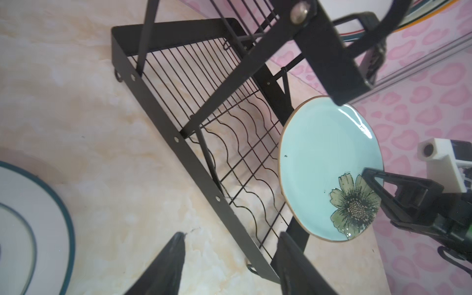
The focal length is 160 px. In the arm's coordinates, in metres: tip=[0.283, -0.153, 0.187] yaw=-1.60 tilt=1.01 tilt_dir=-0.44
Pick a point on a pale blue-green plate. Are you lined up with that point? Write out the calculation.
Pale blue-green plate: at (328, 140)
Spot straight below the gripper: (158, 233)
Error right in the picture ≈ 0.199 m
Error up in the picture ≈ 0.122 m
Picture right, in the arm's axes = (cos(yaw), sin(yaw)) = (cos(-1.60), sin(-1.60)) = (-0.029, -1.000)
Picture up, in the arm's axes = (-sin(yaw), cos(yaw)) = (1.000, -0.029)
Move = error right × picture right + error up × picture up = 0.199 × (-0.029, -1.000) + 0.122 × (1.000, -0.029) = (0.116, -0.203) m
Target = tip + move = (0.283, -0.153) + (0.116, -0.203) = (0.399, -0.356) m
Distance to move = √(0.116² + (-0.203)²) = 0.234 m
Lined up (within 0.02 m)? 0.234 ≥ 0.02, so no
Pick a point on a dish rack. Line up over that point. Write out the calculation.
Dish rack: at (192, 69)
Spot straight below the gripper: (158, 233)
Error right in the picture ≈ 0.015 m
Error up in the picture ≈ 0.282 m
Picture right, in the arm's axes = (cos(yaw), sin(yaw)) = (cos(-1.60), sin(-1.60)) = (-0.029, -1.000)
Picture up, in the arm's axes = (-sin(yaw), cos(yaw)) = (1.000, -0.029)
Move = error right × picture right + error up × picture up = 0.015 × (-0.029, -1.000) + 0.282 × (1.000, -0.029) = (0.282, -0.023) m
Target = tip + move = (0.283, -0.153) + (0.282, -0.023) = (0.565, -0.176) m
Distance to move = √(0.282² + (-0.023)²) = 0.283 m
Already lined up (within 0.02 m)? 0.283 ≥ 0.02, so no
